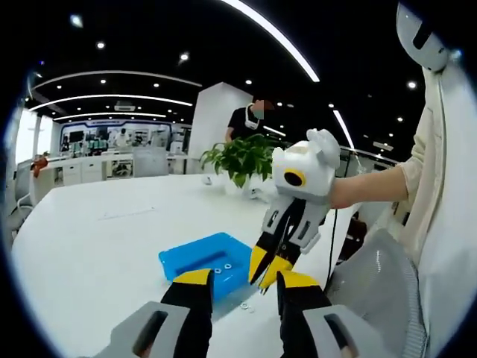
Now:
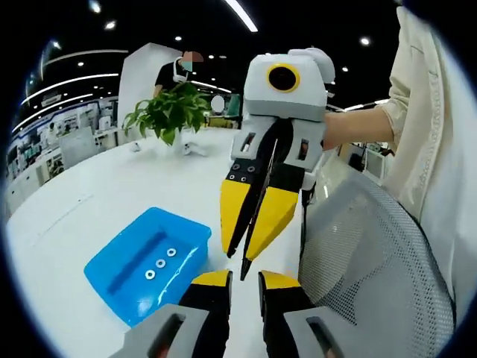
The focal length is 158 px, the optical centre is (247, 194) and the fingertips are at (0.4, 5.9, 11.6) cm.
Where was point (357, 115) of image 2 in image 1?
[375, 178]
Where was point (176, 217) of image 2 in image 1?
[240, 243]
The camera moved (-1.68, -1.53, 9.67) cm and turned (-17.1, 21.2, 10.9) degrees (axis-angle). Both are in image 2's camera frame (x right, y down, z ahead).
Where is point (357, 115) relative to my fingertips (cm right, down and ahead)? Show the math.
Match in image 1: (375, 178)
Lens distortion: too large to triangulate
Estimated depth ≈ 17.8 cm
Right of the camera ≈ 17.1 cm
Down from the camera ≈ -12.2 cm
Offset = (right, down, depth) - fingertips = (17.1, -12.2, 17.8) - (0.4, 5.9, 11.6) = (16.7, -18.1, 6.2) cm
Would the fingertips close on that exact spot? no
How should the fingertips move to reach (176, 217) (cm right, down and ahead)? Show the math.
Match in image 1: (240, 243)
Lens distortion: small
Corrected for the turn = (240, 243) rotated by (17.1, -21.2, -10.9) degrees = (185, 202)
Disparity in y = 202 - 217 = -15 px
Pixels from centre = 202 - 194 = 8 px
Depth = (focal length * move down - pixels from centre * move ahead) / disparity = (158 * (-1.53) - 8 * 9.67) / (-15) = (-241.74 - 77.36) / (-15) = -319.1 / (-15) = 21.3 cm
Right of the camera ≈ -10.4 cm
Down from the camera ≈ 3.4 cm
Offset = (right, down, depth) - fingertips = (-10.4, 3.4, 21.3) - (0.4, 5.9, 11.6) = (-10.8, -2.5, 9.7) cm
Would the fingertips close on that exact spot? no
